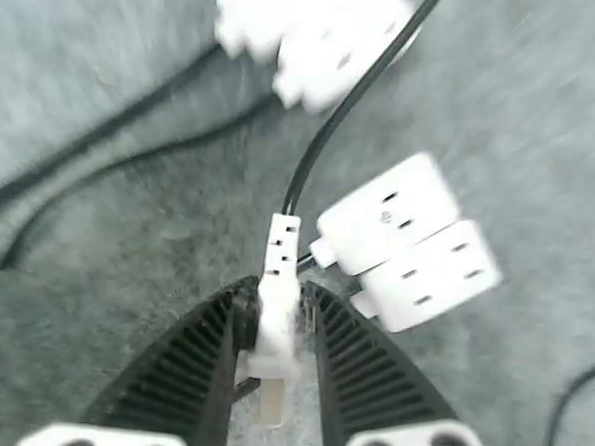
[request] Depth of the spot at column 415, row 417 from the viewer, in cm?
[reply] 8.3 centimeters
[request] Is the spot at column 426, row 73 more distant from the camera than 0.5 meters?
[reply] no
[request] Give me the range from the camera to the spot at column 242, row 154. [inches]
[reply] 7.3 inches
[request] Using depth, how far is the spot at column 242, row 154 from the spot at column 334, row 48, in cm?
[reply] 5.4 centimeters
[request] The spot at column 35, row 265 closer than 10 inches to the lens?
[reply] yes
